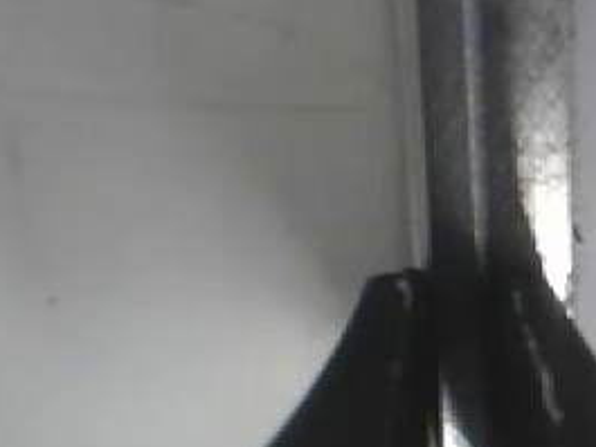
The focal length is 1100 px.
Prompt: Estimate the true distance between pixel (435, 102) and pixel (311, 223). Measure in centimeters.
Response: 1.8 cm

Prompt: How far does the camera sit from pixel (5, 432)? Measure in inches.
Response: 5.0 in

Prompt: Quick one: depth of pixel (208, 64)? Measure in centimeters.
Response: 10.5 cm

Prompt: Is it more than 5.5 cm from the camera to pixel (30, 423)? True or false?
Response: True

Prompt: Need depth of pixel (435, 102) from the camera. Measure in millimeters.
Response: 104 mm

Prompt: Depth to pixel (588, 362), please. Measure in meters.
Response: 0.100 m

